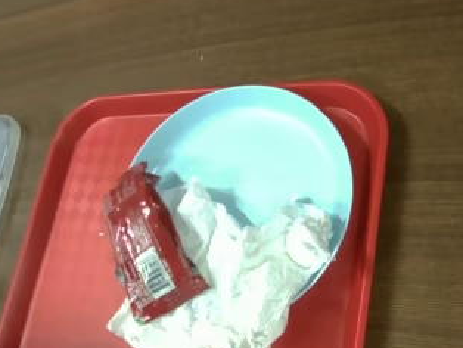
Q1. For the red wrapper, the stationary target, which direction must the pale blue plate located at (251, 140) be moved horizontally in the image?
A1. left

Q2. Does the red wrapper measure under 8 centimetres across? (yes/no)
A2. Yes

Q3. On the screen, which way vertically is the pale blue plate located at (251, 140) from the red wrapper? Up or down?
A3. up

